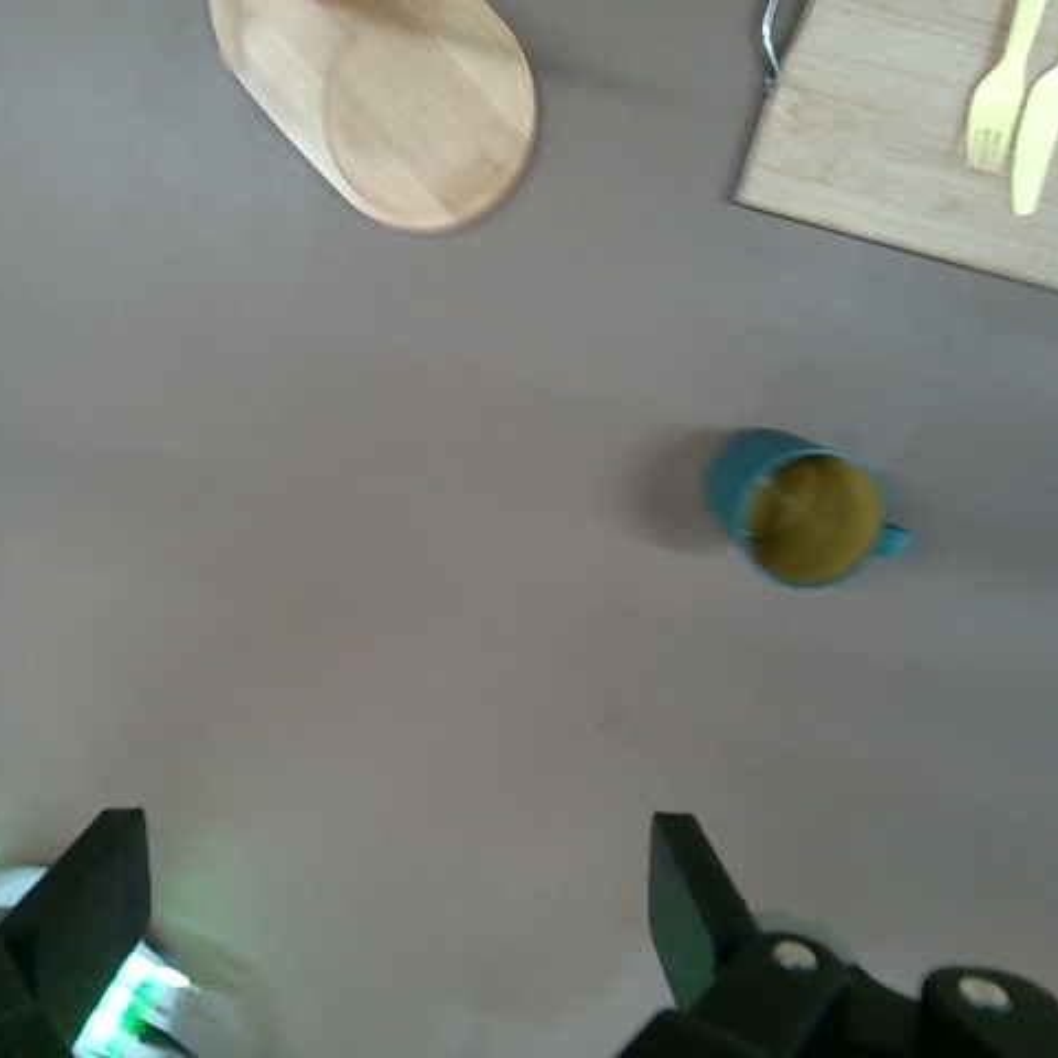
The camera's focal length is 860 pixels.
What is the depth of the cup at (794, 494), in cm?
54.0
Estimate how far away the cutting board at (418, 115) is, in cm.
52.8
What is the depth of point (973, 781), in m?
0.621
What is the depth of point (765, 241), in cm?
53.2
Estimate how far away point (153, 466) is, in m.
0.598
